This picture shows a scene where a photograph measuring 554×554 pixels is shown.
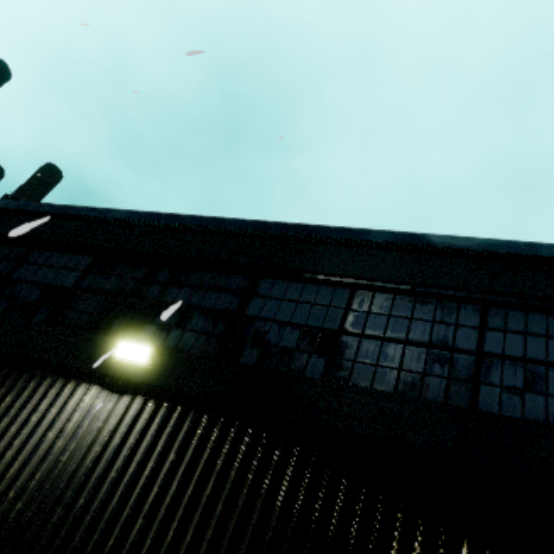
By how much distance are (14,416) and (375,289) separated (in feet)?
14.4

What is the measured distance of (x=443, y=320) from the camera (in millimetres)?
6094

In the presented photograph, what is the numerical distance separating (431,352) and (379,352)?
532 mm

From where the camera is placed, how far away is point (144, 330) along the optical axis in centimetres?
670

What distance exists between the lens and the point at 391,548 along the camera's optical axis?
4381mm

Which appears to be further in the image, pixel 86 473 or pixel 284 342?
pixel 284 342

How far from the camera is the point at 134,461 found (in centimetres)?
525

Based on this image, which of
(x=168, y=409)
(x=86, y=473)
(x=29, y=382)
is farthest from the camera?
(x=29, y=382)

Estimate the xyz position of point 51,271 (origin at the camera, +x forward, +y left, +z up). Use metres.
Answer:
(7.87, 3.38, 0.09)

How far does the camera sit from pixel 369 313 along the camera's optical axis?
6327 mm

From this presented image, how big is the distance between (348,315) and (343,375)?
2.78 feet

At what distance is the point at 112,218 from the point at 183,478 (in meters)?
4.49

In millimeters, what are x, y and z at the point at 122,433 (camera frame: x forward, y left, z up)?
(5498, 1598, -1611)

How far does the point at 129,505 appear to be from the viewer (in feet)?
16.2

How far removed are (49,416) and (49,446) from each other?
388 millimetres

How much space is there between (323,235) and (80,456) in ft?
12.7

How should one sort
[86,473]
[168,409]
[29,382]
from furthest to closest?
[29,382]
[168,409]
[86,473]

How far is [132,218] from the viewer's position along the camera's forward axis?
315 inches

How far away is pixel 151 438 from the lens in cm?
540

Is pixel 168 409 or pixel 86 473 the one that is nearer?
pixel 86 473

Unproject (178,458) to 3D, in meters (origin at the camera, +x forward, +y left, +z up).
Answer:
(5.20, 0.96, -1.76)

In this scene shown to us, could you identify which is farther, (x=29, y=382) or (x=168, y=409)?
(x=29, y=382)

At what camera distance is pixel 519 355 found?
563cm
